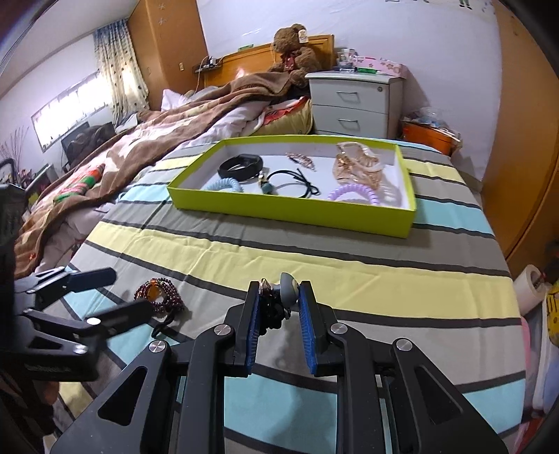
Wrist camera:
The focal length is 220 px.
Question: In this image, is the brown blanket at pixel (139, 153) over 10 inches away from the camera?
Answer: yep

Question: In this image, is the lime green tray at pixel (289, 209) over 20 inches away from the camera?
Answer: nope

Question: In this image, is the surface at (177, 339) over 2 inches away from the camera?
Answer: yep

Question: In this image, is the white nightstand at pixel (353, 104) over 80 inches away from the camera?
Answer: nope

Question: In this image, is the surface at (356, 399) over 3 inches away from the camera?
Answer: nope

